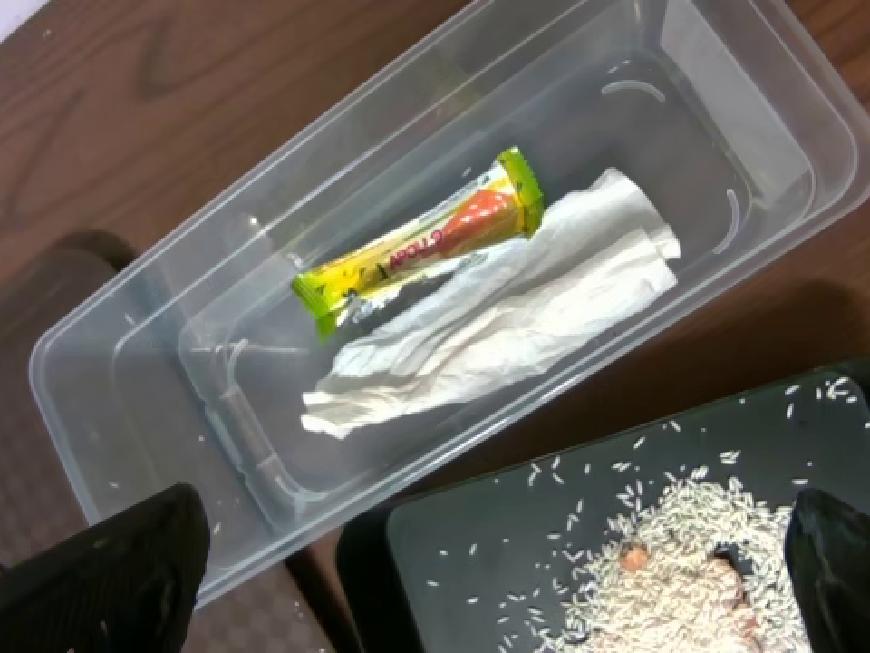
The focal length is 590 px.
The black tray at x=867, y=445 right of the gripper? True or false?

True.

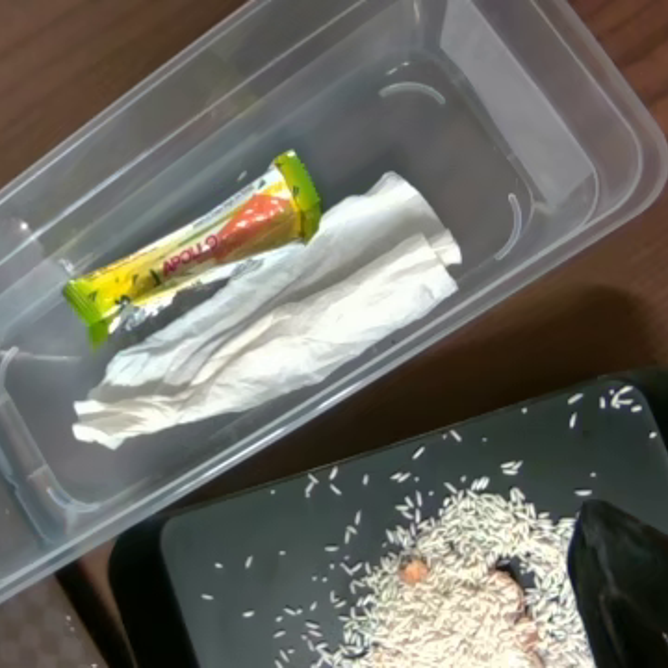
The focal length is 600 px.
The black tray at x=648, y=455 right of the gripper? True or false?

True.

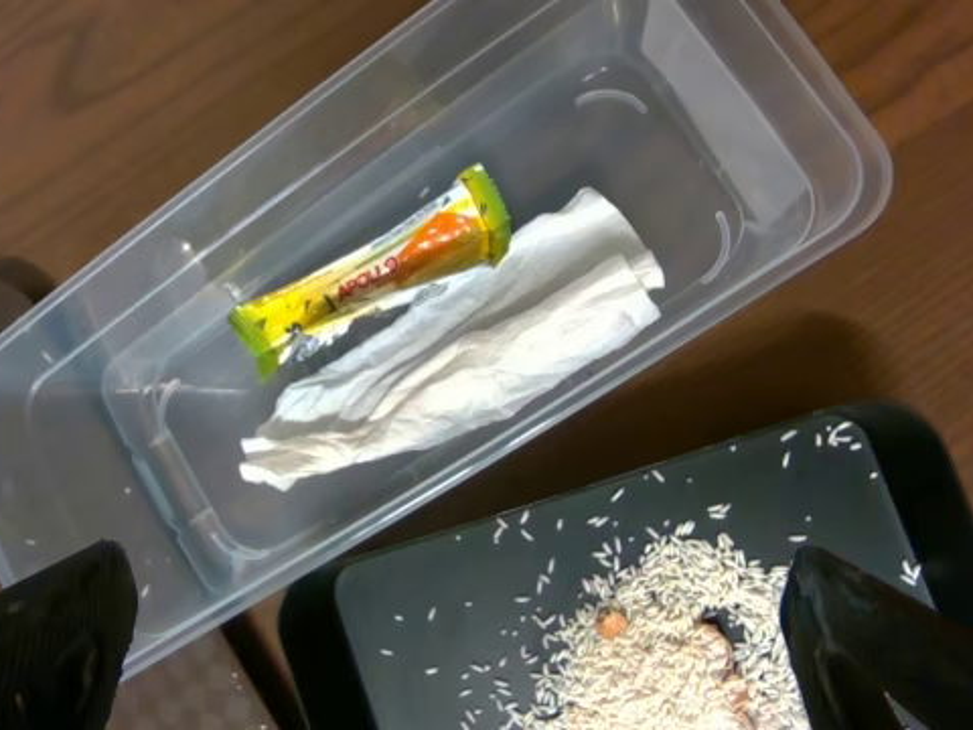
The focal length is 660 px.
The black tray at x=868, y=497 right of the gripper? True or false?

True.

